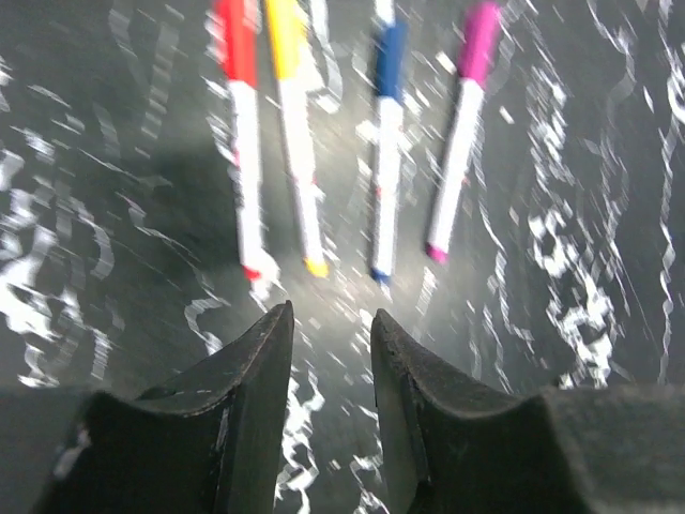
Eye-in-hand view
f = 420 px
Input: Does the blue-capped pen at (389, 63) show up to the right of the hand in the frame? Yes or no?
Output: yes
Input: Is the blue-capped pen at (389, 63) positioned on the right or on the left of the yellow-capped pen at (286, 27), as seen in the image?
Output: right
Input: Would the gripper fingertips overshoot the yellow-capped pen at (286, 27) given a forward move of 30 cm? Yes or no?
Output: yes
